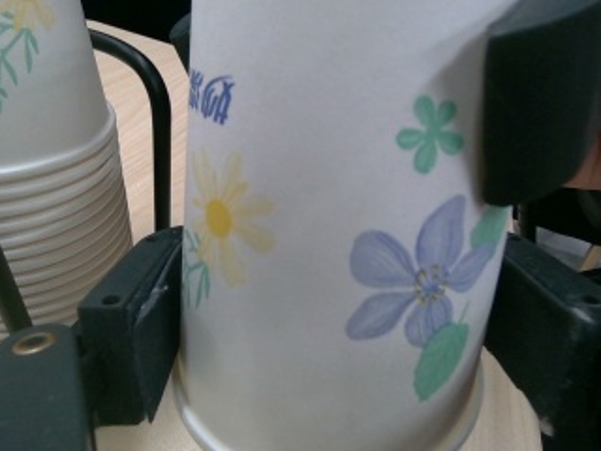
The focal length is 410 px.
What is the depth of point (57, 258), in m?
0.13
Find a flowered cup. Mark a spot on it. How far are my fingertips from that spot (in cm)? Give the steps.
Where the fingertips would meet: pixel (322, 252), depth ≈ 11.4 cm
Flowered cup: pixel (344, 247), depth ≈ 5.5 cm
Forward = object depth - fingertip depth = 5.5 - 11.4 = -5.9 cm
Right of the fingertips ≈ -0.2 cm
Down from the fingertips ≈ -0.5 cm
Distance = √(forward² + right² + down²) = √((-5.9)² + (-0.2)² + (-0.5)²) = 5.9 cm
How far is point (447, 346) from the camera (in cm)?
6.3
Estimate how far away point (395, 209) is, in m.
0.05
